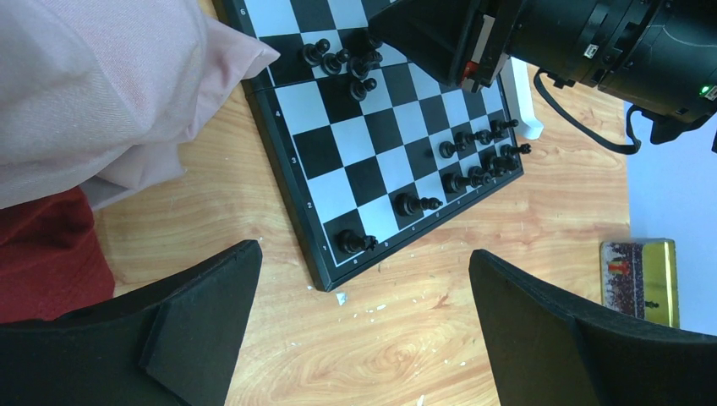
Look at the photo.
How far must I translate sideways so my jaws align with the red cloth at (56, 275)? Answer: Left: 0.133 m.
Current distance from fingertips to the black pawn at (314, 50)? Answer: ~0.159 m.
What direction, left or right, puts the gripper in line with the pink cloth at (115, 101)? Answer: Left.
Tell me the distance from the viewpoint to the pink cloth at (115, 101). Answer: ~0.088 m.
